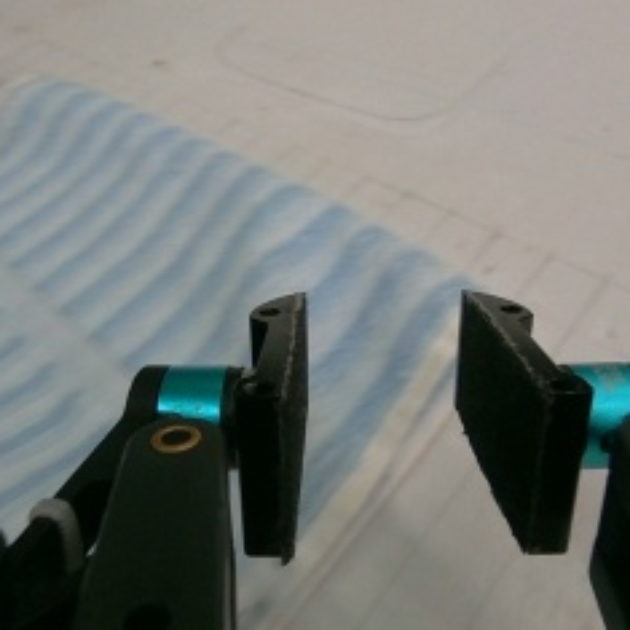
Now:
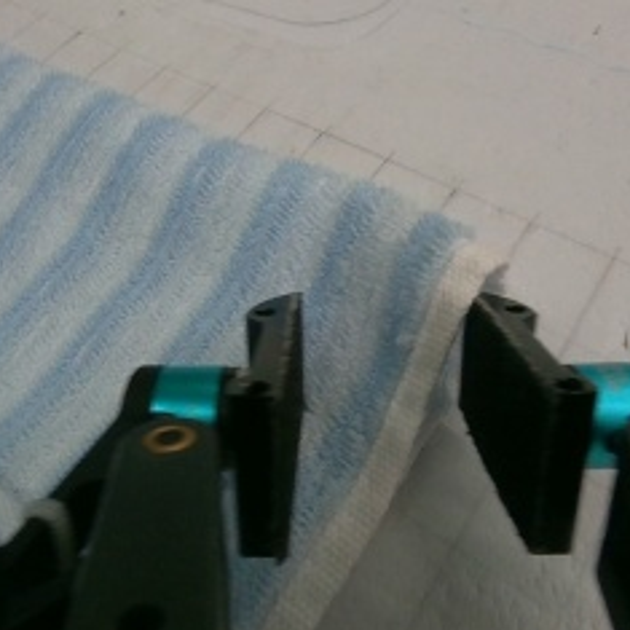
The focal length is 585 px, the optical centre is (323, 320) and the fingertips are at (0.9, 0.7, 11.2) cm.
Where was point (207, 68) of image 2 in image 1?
[325, 149]
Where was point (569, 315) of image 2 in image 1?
[566, 319]
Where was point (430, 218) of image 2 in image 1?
[474, 252]
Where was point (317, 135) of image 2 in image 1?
[402, 196]
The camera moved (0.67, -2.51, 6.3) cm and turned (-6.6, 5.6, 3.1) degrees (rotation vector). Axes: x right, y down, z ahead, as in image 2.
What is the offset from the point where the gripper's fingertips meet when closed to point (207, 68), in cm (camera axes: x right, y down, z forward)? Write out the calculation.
Same point in image 1: (325, 149)
Lens distortion: small
With the camera's turn undone = (325, 149) rotated by (6.6, -5.6, -3.1) degrees = (255, 74)
Parallax in x = 255 - 207 = 48 px
Pixels from centre = 255 - 323 = -68 px
Depth = (focal length * move right - pixels from centre * move ahead) / parallax = (585 * 0.67 - (-68) * 6.3) / 48 = (391.95 - (-428.4)) / 48 = 820.35 / 48 = 17.1 cm
Right of the camera = (x - centre x) * depth / focal length = (207 - 323) * 17.1 / 585 = -3.4 cm
Down from the camera = (y - centre y) * depth / focal length = (68 - 320) * 17.1 / 585 = -7.4 cm
From the fingertips = (right, down, depth) - fingertips = (-3.4, -7.4, 17.1) - (0.9, 0.7, 11.2) = (-4.3, -8.1, 5.9) cm
Between the fingers? no
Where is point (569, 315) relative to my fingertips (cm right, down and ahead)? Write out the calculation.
Same point in image 1: (566, 319)
Lens distortion: small
With the camera's turn undone = (566, 319) rotated by (6.6, -5.6, -3.1) degrees = (501, 241)
Parallax in y = 241 - 315 = -74 px
Pixels from centre = 241 - 320 = -79 px
Depth = (focal length * move down - pixels from centre * move ahead) / parallax = (585 * (-2.51) - (-79) * 6.3) / (-74) = (-1468.35 - (-497.7)) / (-74) = -970.65 / (-74) = 13.1 cm
Right of the camera = (x - centre x) * depth / focal length = (569 - 323) * 13.1 / 585 = 5.5 cm
Down from the camera = (y - centre y) * depth / focal length = (315 - 320) * 13.1 / 585 = -0.1 cm
From the fingertips = (right, down, depth) - fingertips = (5.5, -0.1, 13.1) - (0.9, 0.7, 11.2) = (4.6, -0.8, 1.9) cm
Between the fingers? no
